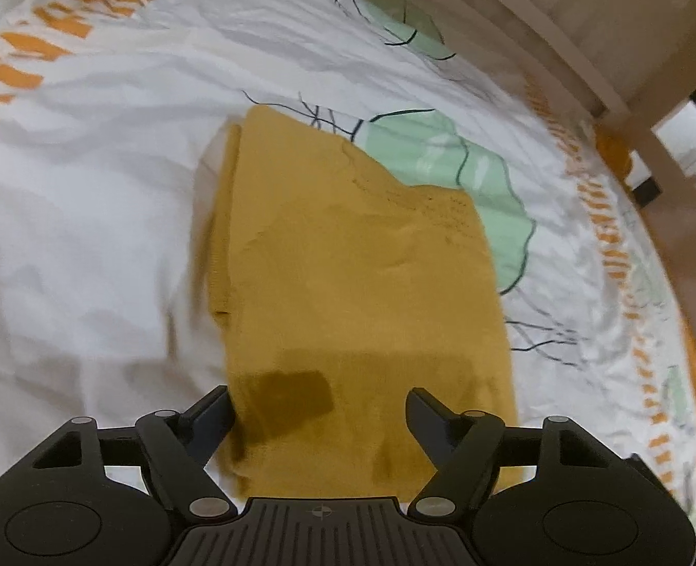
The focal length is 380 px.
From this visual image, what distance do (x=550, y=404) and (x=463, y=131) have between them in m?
0.321

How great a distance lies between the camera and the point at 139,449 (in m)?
0.078

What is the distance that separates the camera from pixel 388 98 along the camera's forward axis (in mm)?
366

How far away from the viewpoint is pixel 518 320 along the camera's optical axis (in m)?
0.308

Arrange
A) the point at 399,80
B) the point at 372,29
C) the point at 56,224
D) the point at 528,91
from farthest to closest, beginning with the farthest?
the point at 528,91, the point at 372,29, the point at 399,80, the point at 56,224

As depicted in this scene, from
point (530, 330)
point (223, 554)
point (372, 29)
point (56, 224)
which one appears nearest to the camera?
point (223, 554)

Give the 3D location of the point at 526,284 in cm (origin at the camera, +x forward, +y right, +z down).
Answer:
(34.2, 17.3, -0.1)

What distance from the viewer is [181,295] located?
16.6 centimetres

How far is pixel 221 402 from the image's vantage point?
12.0cm

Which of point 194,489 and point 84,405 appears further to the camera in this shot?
point 84,405

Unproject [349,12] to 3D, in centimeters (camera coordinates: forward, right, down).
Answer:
(50.4, 1.0, -43.7)

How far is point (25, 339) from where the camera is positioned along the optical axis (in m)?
0.117

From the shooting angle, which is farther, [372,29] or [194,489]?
[372,29]

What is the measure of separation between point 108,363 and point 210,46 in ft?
0.916

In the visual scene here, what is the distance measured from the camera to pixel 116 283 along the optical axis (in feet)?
0.496

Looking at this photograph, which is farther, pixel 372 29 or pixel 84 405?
pixel 372 29

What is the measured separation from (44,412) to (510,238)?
0.388m

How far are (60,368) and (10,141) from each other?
14.6 cm

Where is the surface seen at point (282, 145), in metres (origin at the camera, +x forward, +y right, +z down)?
(0.226, -0.039, -0.086)

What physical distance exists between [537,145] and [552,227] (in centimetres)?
22.2

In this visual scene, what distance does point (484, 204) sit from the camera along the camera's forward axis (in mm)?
357

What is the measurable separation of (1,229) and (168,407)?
0.410 ft

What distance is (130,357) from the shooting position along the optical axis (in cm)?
14.1
